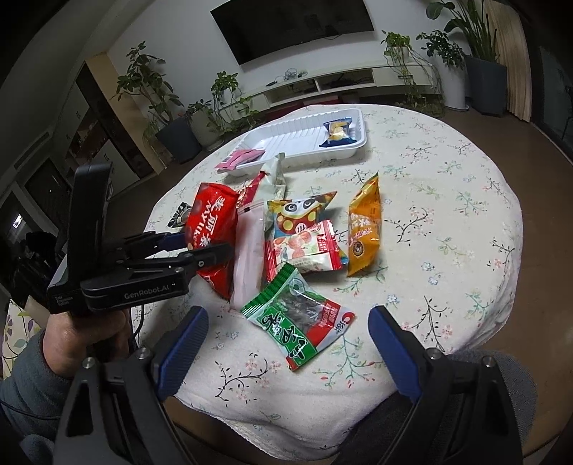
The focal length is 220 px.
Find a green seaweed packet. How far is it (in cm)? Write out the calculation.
Pixel: (297, 322)
Opposite edges: (266, 286), (328, 347)
Apparent size = sqrt((328 - 266)^2 + (347 - 286)^2) = 87 px
Physical size: about 7.0 cm
Distance = focal length * physical size / apparent size = 220 * 7.0 / 87 = 17.7 cm
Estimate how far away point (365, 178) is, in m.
0.276
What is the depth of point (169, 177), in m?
2.313
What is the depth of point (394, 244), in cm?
19.8
